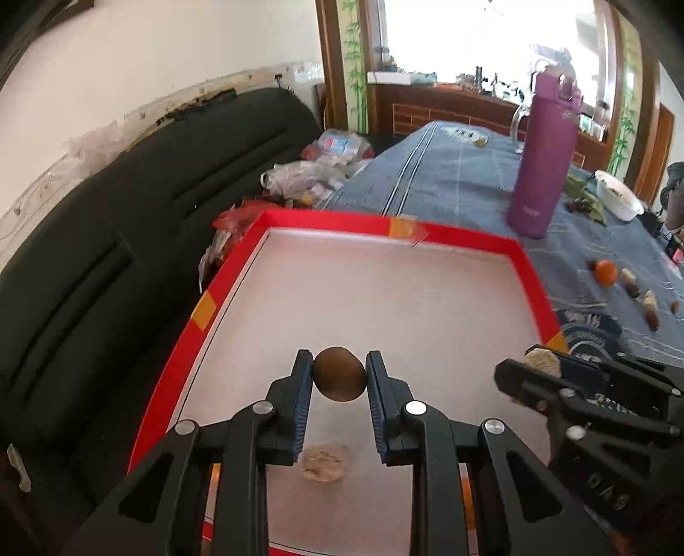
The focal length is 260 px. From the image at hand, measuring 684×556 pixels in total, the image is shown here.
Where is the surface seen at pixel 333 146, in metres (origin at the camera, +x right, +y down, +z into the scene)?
(-0.023, -0.542, 0.892)

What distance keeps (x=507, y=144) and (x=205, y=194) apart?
0.903m

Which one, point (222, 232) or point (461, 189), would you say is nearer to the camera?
point (461, 189)

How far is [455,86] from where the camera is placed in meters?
0.846

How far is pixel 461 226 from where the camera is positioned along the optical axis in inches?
10.81

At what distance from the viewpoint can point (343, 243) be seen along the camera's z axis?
0.814ft

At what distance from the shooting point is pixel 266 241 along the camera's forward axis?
253 mm

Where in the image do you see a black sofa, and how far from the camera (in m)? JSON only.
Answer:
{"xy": [128, 239], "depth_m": 0.559}

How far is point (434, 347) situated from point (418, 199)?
0.713 feet

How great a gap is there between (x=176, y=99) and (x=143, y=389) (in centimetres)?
104.1

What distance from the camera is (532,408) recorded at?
0.280 ft

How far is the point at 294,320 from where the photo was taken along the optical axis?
0.189 meters

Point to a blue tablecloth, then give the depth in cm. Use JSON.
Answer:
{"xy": [449, 180], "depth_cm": 35.9}

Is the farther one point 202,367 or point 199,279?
point 199,279

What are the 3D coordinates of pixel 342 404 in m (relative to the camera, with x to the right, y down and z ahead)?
(0.002, 0.068, 0.145)

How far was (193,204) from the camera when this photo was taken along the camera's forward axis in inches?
28.18

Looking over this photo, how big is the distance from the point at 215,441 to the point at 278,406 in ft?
0.082

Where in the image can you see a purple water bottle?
(543,154)

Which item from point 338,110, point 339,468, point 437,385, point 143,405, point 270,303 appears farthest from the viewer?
point 338,110

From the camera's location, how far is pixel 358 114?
1287 mm
